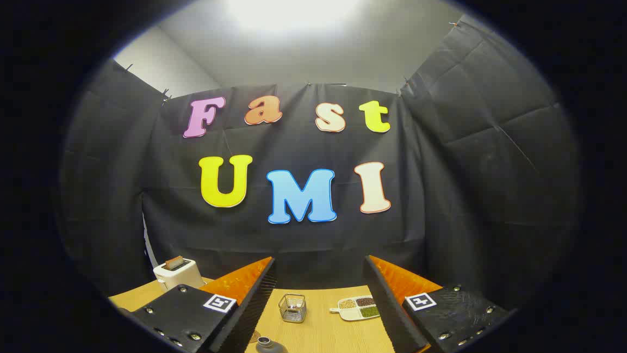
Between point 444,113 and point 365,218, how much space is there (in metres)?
0.720

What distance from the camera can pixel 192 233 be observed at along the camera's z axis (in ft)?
2.627

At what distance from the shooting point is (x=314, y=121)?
100.4 cm

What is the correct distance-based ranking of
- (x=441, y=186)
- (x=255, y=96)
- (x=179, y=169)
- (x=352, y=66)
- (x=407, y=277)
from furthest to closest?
(x=352, y=66) > (x=255, y=96) > (x=179, y=169) > (x=441, y=186) > (x=407, y=277)

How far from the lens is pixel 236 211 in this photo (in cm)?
85.1

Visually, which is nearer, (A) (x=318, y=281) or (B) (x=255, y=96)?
(A) (x=318, y=281)

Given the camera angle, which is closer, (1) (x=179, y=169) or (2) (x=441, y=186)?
(2) (x=441, y=186)

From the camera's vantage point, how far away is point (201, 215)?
83.2 centimetres

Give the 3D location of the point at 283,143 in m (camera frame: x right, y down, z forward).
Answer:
(-0.165, -0.210, 0.958)

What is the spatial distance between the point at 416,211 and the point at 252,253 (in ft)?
2.873

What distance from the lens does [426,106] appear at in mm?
748

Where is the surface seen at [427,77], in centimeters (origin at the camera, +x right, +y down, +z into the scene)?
(59.7, -63.7, 67.2)

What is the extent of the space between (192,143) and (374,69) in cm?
238.4

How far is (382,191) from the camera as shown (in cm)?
87.0

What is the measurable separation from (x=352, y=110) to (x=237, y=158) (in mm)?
761

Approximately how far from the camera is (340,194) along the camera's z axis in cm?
89.5

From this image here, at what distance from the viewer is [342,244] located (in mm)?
826

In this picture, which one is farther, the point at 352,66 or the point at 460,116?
the point at 352,66

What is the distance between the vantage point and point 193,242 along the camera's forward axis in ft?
2.577

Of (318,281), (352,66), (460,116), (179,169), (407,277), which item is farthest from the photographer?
(352,66)

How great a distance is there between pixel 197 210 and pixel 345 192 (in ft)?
2.713

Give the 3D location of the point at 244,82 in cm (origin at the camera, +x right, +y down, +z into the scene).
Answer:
(-109.5, -172.7, 231.1)

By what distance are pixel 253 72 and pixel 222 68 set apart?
1.835 ft
